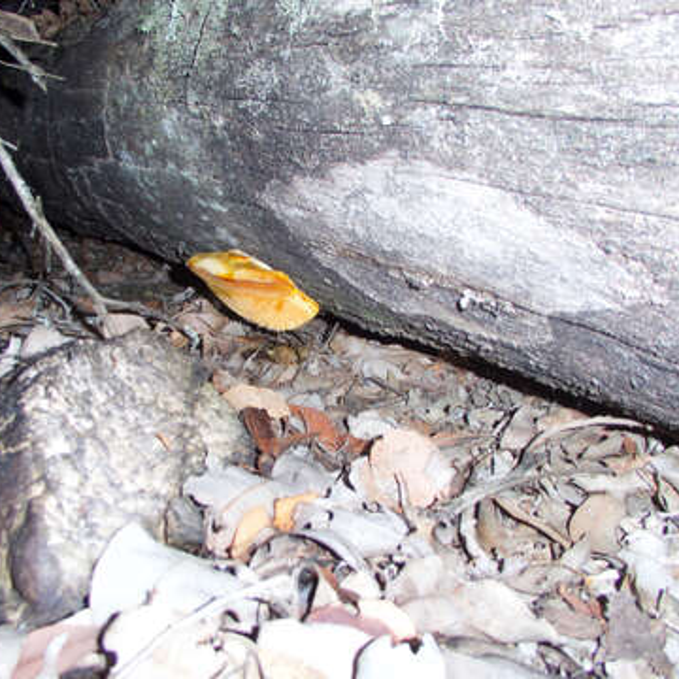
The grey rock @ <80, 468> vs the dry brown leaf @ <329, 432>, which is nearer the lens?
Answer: the grey rock
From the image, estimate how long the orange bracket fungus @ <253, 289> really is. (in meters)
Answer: roughly 0.092 m
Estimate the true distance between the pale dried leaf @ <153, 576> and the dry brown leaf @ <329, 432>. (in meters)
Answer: roughly 0.170 m
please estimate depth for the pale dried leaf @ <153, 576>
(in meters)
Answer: roughly 0.316 m
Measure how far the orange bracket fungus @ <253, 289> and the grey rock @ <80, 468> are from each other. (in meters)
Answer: roughly 0.180 m
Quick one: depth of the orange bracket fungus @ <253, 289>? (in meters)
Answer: roughly 0.473 m
